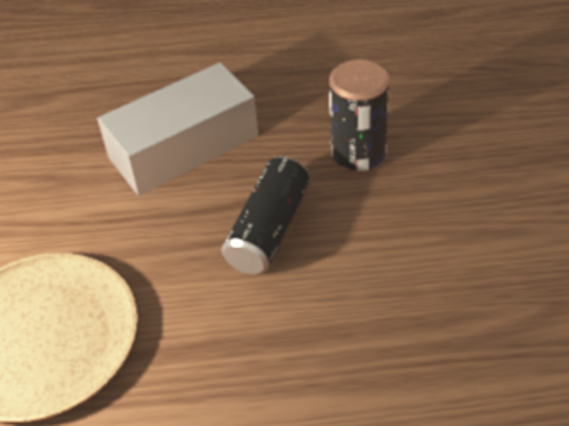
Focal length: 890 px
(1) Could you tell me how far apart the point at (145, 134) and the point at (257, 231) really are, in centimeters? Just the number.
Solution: 18
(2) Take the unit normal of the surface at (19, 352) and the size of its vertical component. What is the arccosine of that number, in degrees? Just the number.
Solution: 0
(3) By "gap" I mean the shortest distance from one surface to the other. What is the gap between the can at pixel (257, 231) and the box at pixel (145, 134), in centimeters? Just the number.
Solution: 7
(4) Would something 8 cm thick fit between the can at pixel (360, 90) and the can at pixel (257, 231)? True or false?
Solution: False
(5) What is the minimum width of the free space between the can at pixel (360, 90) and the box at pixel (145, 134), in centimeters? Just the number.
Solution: 9
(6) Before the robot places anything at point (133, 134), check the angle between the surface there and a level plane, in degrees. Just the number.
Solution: 0
